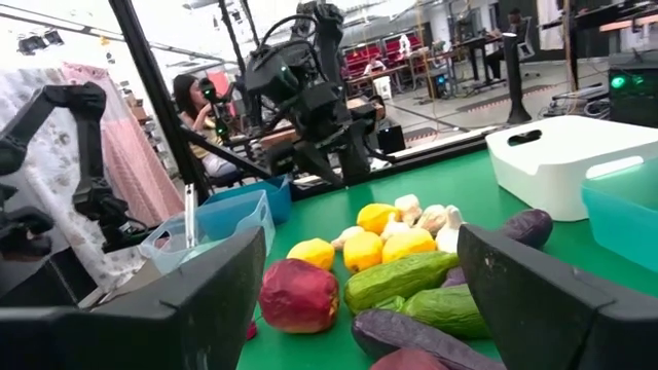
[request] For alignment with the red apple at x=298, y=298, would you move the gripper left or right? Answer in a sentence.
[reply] Relative to my fingers, the red apple at x=298, y=298 is on my left.
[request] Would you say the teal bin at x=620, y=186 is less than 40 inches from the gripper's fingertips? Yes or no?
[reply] yes
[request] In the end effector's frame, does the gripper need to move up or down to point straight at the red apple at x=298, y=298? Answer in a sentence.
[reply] To aim directly at the red apple at x=298, y=298, the end effector must shift, in its own frame, down.
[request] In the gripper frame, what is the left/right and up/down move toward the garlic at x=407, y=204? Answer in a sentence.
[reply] The sideways and vertical offset from the gripper's axis to the garlic at x=407, y=204 is 4.1 inches right and 6.1 inches down.
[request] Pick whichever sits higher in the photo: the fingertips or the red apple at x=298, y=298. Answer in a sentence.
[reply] The fingertips are higher in the photo.
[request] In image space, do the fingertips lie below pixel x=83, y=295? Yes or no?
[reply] No.
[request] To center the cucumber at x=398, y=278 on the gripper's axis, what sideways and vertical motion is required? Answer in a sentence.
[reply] Relative to where the gripper currently aims, the cucumber at x=398, y=278 lies 2.2 inches right and 6.0 inches down.
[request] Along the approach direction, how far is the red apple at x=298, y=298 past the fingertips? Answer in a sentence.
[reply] The red apple at x=298, y=298 lies ahead of the gripper tips, along the gripper axis, by 7.2 inches.
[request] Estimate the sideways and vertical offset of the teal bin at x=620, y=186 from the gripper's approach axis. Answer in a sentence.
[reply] In the gripper frame, pointing the fingers straight at the teal bin at x=620, y=186 calls for a shift of 12.1 inches right and 3.1 inches down.
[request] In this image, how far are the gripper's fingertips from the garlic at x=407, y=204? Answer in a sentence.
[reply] From the fingertips, the distance to the garlic at x=407, y=204 comes to 16.7 inches.
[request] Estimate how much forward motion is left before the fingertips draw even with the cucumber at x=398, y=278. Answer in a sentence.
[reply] Moving straight along its axis, the tool tip reaches the level of the cucumber at x=398, y=278 after 7.6 inches.
